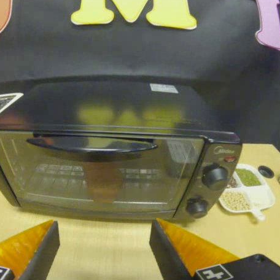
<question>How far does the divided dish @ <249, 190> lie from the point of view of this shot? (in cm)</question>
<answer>I'd say 38.3 cm.</answer>
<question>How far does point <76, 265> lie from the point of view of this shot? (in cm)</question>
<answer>I'd say 22.6 cm.</answer>
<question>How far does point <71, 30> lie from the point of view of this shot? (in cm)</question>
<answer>I'd say 43.8 cm.</answer>
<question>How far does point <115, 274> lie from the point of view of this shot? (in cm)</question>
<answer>I'd say 22.0 cm.</answer>
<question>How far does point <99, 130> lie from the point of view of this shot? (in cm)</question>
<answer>I'd say 20.8 cm.</answer>
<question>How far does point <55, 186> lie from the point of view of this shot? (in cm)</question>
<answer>I'd say 25.6 cm.</answer>
